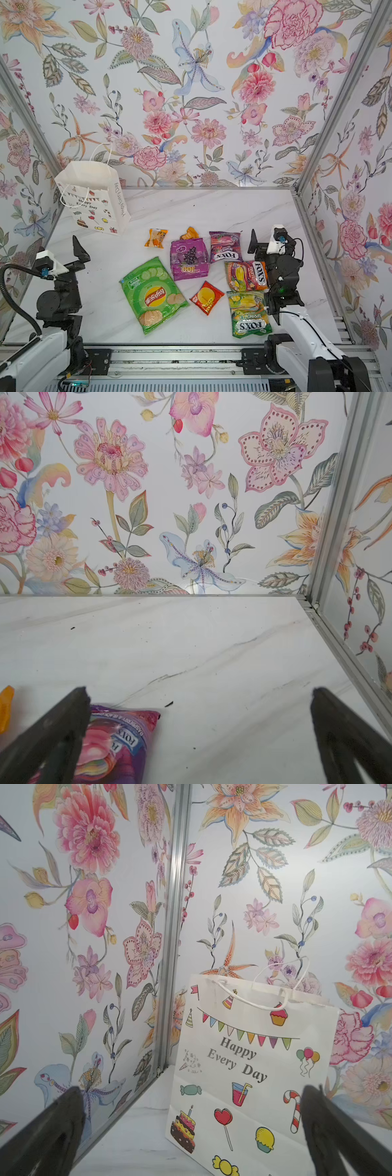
### the 3d offset from hand to the pink berry bag at (123,740) in hand frame
Give it in cm.
Left 7.7 cm, down 17.5 cm, forward 8.0 cm.

